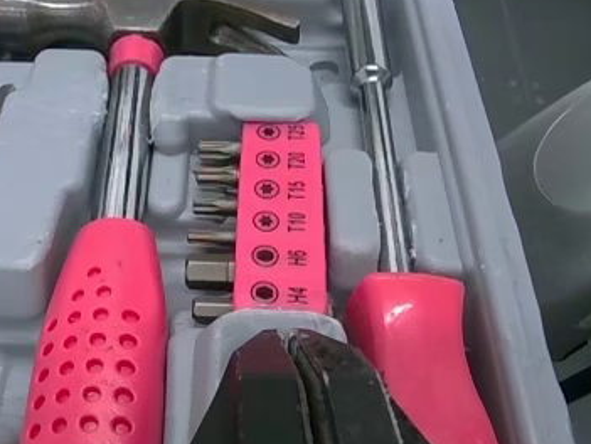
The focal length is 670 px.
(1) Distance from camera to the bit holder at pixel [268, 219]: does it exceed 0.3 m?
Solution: No
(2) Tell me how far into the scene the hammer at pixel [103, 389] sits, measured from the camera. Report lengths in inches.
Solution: Approximately 3.7 in
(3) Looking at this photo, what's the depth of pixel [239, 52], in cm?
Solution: Approximately 15.2 cm
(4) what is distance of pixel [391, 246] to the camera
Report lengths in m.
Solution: Approximately 0.129 m
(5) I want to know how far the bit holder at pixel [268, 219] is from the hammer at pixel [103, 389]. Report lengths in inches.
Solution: Approximately 1.8 in
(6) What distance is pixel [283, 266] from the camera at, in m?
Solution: Approximately 0.118 m
